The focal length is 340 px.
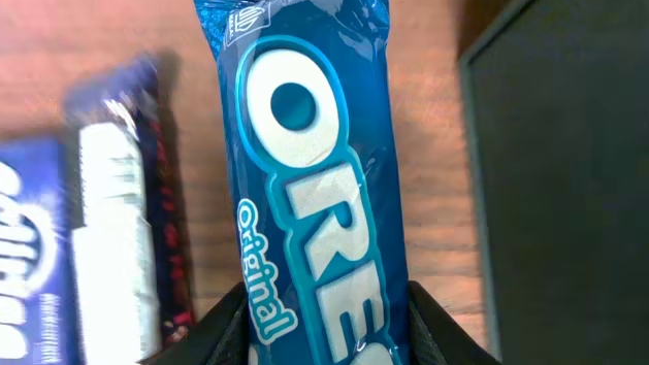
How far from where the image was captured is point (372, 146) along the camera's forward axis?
0.261ft

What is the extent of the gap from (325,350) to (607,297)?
70 millimetres

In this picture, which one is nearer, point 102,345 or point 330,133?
point 330,133

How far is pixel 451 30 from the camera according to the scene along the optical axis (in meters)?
0.147

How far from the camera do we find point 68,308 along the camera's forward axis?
0.103 m

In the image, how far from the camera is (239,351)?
0.081 meters

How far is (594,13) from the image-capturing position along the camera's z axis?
0.081m

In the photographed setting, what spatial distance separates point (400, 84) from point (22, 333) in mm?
157

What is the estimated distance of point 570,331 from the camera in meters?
0.093

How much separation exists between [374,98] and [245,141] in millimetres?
32

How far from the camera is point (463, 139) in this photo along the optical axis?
14.1 centimetres

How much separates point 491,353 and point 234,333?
4.19 inches

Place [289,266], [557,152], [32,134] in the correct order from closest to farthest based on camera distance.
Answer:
[289,266], [557,152], [32,134]

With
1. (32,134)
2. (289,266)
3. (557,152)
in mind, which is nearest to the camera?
(289,266)

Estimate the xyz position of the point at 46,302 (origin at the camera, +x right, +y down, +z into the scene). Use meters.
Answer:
(-0.085, 0.037, 0.102)

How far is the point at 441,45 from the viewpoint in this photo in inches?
5.73

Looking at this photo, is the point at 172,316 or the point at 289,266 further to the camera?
the point at 172,316

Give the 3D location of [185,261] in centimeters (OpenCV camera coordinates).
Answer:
(-5.2, 3.0, 12.5)

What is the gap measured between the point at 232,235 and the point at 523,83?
0.116 metres

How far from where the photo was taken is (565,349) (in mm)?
95

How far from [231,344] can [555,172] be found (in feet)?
0.322

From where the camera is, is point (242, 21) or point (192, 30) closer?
point (242, 21)

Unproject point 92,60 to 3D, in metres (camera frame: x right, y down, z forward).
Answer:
(-0.095, -0.050, 0.136)
